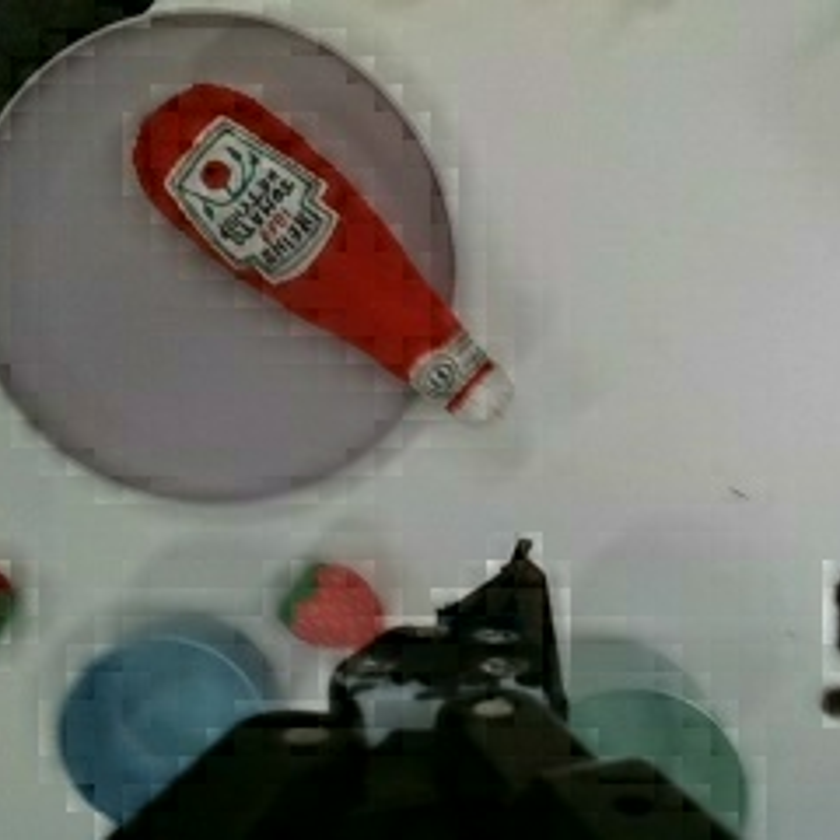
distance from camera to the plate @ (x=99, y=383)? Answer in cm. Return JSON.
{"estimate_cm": 54}
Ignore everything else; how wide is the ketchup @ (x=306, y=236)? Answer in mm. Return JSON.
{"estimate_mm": 62}
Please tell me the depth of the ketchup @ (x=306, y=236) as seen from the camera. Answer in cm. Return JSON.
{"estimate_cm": 51}
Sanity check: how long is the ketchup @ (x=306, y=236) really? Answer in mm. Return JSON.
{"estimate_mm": 216}
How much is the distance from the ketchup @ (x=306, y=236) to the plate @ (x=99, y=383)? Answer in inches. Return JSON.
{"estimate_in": 5}
